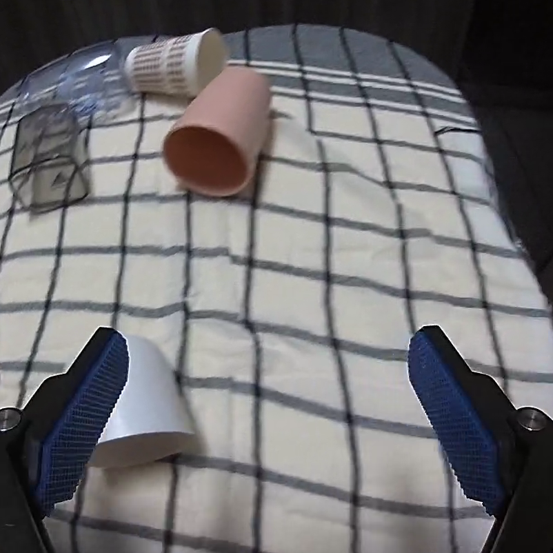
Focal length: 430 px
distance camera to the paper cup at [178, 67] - 38.8 cm.
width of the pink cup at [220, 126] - 6.7 cm.
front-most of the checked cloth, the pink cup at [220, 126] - The checked cloth.
